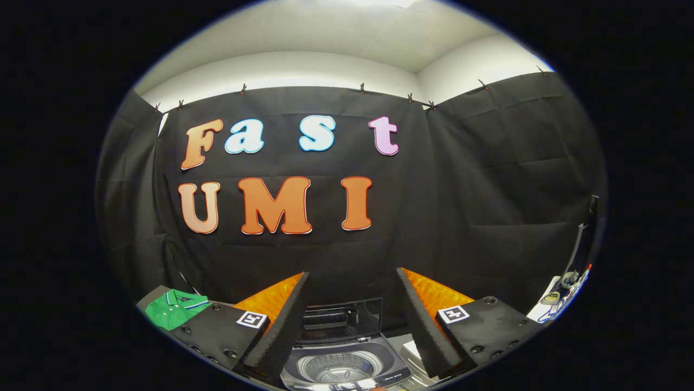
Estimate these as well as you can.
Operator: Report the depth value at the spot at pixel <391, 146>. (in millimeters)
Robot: Maybe 1029 mm.
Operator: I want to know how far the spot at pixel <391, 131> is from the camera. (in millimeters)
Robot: 1034 mm or so.
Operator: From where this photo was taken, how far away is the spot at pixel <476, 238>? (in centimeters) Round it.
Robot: It's 88 cm away.
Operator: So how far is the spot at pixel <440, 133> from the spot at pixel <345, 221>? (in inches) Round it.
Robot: Around 40 in, point to point.
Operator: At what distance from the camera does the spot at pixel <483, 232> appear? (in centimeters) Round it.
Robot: That's 85 cm.
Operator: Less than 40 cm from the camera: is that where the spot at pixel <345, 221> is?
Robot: no
